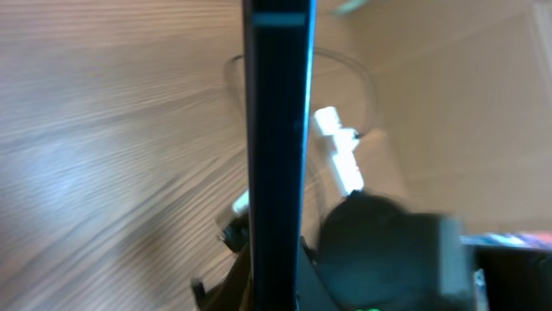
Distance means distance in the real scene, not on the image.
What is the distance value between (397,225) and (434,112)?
2.787 feet

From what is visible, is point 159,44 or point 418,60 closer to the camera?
point 159,44

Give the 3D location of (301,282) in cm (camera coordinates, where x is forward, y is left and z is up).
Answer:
(6.6, -0.6, -3.0)

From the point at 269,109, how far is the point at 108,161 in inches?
12.29

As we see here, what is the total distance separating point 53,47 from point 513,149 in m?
1.021

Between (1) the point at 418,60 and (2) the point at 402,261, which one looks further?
(1) the point at 418,60

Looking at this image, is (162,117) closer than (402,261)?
No

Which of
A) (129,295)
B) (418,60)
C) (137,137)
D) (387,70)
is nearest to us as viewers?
(129,295)

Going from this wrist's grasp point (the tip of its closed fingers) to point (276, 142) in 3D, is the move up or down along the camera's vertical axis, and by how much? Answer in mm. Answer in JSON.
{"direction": "up", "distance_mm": 36}

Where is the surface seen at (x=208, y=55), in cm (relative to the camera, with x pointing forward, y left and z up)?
(43.9, 10.7, 15.7)

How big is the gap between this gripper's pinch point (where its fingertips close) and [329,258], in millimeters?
57

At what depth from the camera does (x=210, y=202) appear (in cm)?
38.5

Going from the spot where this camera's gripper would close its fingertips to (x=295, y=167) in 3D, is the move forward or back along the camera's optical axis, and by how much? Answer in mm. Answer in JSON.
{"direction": "back", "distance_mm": 42}

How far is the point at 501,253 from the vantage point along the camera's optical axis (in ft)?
0.551

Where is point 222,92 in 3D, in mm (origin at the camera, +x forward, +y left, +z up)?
(444, 86, 100)

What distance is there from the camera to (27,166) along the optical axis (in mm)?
253

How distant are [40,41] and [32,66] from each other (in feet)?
0.102

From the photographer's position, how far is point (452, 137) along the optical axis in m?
0.847

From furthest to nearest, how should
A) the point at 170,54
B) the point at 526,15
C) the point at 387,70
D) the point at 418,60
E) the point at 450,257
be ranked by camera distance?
the point at 387,70, the point at 418,60, the point at 526,15, the point at 170,54, the point at 450,257

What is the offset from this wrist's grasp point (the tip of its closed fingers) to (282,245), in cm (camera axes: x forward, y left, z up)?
(-3.5, -0.2, 1.5)

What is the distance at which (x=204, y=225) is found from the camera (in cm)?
37.1

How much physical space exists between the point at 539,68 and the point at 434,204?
1.534 feet

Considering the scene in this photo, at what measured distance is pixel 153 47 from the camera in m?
0.372

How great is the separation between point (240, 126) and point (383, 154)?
57.4 cm

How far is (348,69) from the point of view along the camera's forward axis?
2.708 feet

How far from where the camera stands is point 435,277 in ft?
0.365

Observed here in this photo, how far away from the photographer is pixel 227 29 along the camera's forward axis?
483mm
